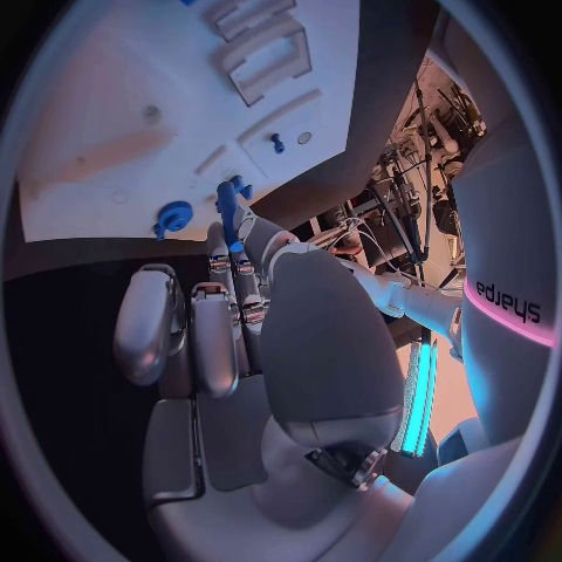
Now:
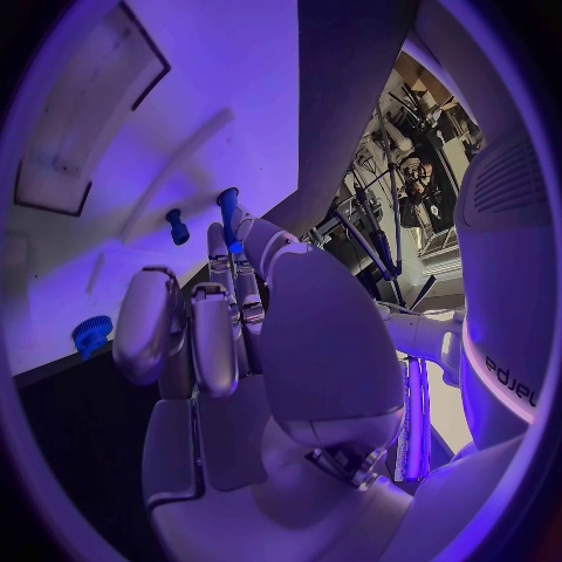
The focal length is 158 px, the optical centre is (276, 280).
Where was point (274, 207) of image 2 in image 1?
[325, 161]
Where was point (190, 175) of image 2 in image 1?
[291, 116]
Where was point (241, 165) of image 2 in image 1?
[316, 121]
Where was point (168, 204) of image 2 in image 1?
[274, 128]
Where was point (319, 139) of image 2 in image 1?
[363, 117]
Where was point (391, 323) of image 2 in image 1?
[409, 293]
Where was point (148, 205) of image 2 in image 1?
[265, 124]
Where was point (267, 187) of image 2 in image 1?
[325, 142]
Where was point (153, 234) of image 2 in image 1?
[258, 145]
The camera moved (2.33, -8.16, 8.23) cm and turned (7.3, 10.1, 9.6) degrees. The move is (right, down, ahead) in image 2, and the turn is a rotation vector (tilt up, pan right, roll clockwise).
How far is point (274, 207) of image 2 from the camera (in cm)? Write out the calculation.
In image 1: (325, 161)
Lens distortion: too large to triangulate
Depth by eye ≈ 23.9 cm
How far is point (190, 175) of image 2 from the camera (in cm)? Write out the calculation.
In image 1: (291, 116)
Lens distortion: too large to triangulate
Depth by eye ≈ 8.9 cm
